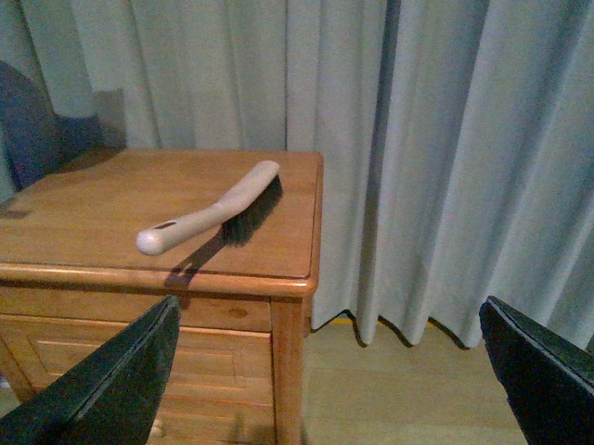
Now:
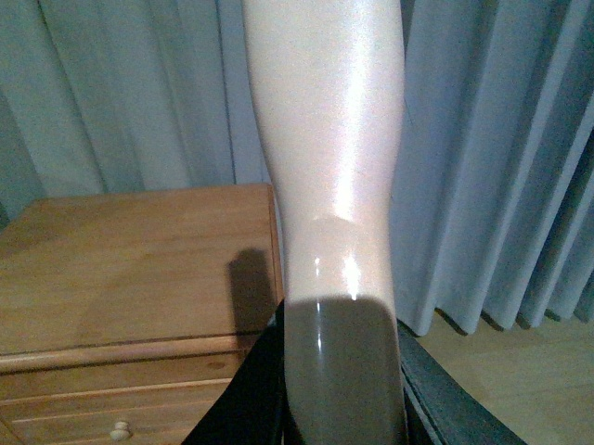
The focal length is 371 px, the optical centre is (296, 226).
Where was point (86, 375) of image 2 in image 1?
[106, 301]
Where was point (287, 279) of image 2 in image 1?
moved
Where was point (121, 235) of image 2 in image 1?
[164, 181]
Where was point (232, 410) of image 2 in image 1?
on the gripper
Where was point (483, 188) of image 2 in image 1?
[564, 180]
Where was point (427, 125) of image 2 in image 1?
[504, 99]
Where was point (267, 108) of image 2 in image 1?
moved
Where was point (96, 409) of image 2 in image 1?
hidden
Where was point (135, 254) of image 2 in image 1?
[174, 197]
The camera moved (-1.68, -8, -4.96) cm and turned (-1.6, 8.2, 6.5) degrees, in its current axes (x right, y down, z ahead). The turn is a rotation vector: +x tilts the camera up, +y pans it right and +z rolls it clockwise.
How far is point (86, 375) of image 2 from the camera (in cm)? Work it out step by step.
In image 1: (106, 301)
Lens distortion: small
With the camera's turn undone = (106, 301) rotated by (1.6, -8.2, -6.5) degrees = (45, 322)
Shift in y = 322 − 375 = -53 px
Pixels from centre = 322 − 226 = 96 px
Depth = (focal length × move down − pixels from centre × move ahead) / shift = (371 × (-8) − 96 × (-4.96)) / (-53) = (-2968 − (-476.16)) / (-53) = -2491.84 / (-53) = 47.0 cm
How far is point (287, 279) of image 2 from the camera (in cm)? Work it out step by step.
In image 1: it moved, so can't triangulate
Depth ≈ 7.8 cm
